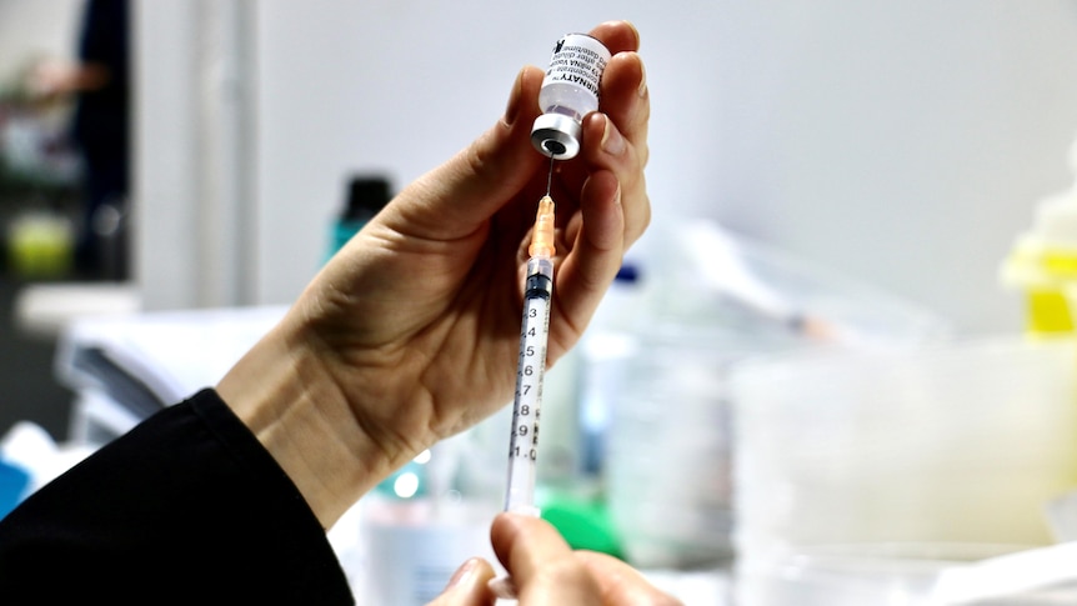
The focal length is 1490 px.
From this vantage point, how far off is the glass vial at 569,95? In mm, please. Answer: 382 mm
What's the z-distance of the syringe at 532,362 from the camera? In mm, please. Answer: 390 mm
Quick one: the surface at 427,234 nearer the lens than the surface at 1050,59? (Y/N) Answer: Y
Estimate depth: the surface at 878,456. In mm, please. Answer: 470 mm
